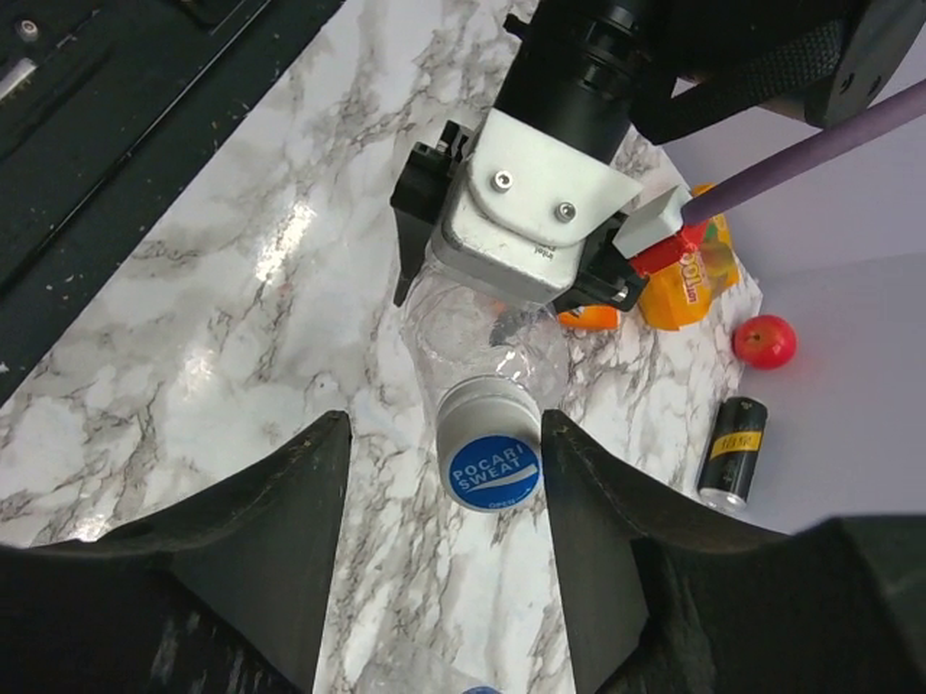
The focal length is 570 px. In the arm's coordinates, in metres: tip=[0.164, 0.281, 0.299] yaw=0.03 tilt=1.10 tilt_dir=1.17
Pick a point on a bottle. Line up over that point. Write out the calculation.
Bottle: pixel (489, 357)
Where the gripper would land: (443, 425)
Error right in the image ≈ 0.033 m
Error up in the image ≈ 0.019 m
Image right, in the arm's axes = (cos(yaw), sin(yaw)) = (cos(0.03), sin(0.03)) = (1.000, 0.030)
Image up, in the arm's axes = (-sin(yaw), cos(yaw)) = (-0.030, 1.000)
Move = error right * image right + error up * image up = 0.033 * (1.000, 0.030) + 0.019 * (-0.030, 1.000) = (0.032, 0.020) m
New position = tip + move = (0.164, 0.281) + (0.032, 0.020) = (0.196, 0.301) m
Length of the move = sqrt(0.032^2 + 0.020^2) = 0.038 m
Lined up already (within 0.02 m)? 0.038 >= 0.02, so no
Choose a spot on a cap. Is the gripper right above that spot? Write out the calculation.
Cap: pixel (486, 418)
Where the gripper would land: (443, 425)
Error right in the image ≈ 0.006 m
Error up in the image ≈ 0.002 m
Image right, in the arm's axes = (cos(yaw), sin(yaw)) = (cos(0.03), sin(0.03)) = (1.000, 0.030)
Image up, in the arm's axes = (-sin(yaw), cos(yaw)) = (-0.030, 1.000)
Move = error right * image right + error up * image up = 0.006 * (1.000, 0.030) + 0.002 * (-0.030, 1.000) = (0.006, 0.002) m
New position = tip + move = (0.164, 0.281) + (0.006, 0.002) = (0.170, 0.283) m
Length of the move = sqrt(0.006^2 + 0.002^2) = 0.006 m
Lined up (within 0.02 m)? 0.006 < 0.02, so yes
